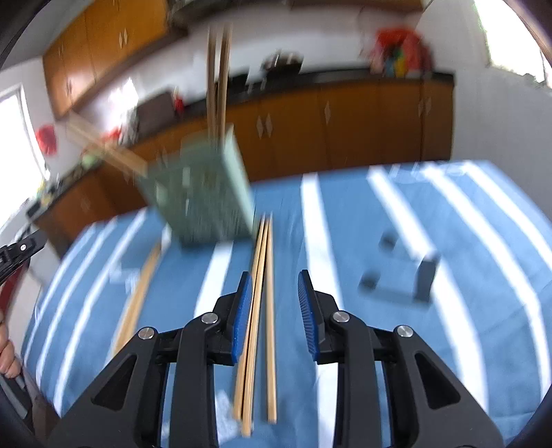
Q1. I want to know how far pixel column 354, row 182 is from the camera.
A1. 0.369 m.

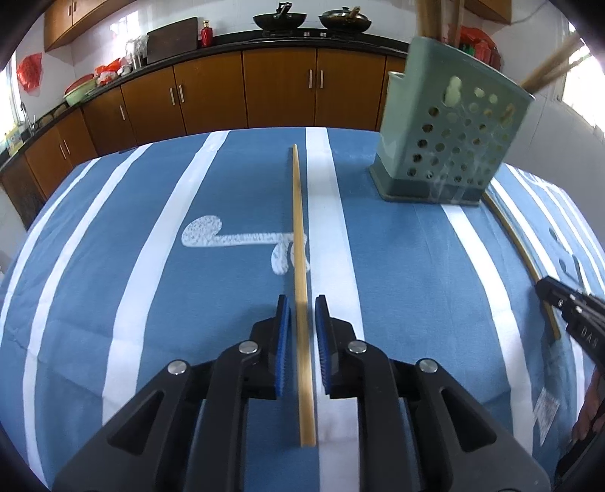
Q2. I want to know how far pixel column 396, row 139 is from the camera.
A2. 0.158 m.

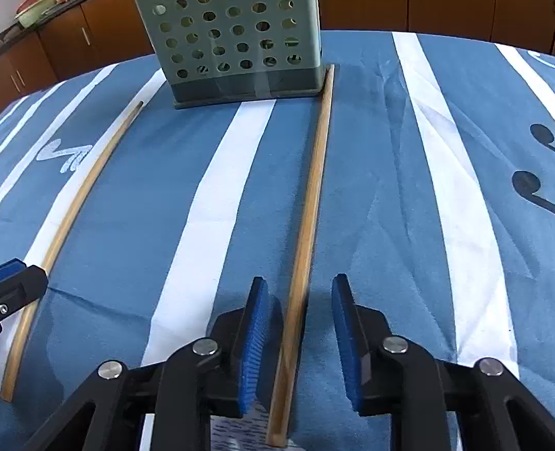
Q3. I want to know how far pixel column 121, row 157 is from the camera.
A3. 0.222 m.

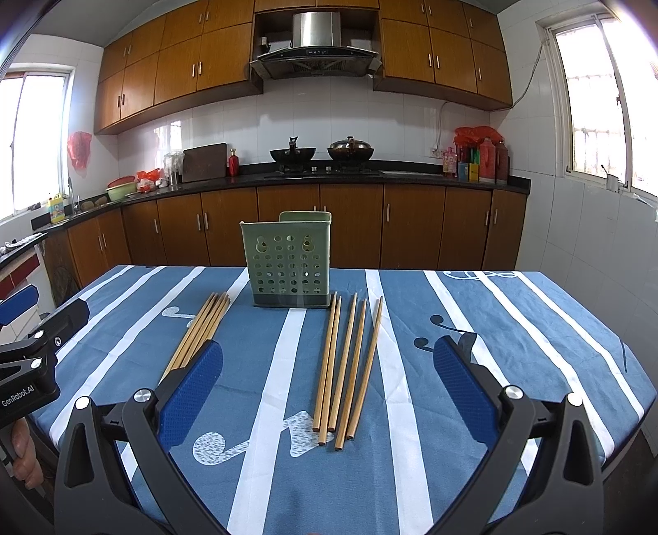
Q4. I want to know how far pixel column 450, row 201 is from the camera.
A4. 1.457 m.

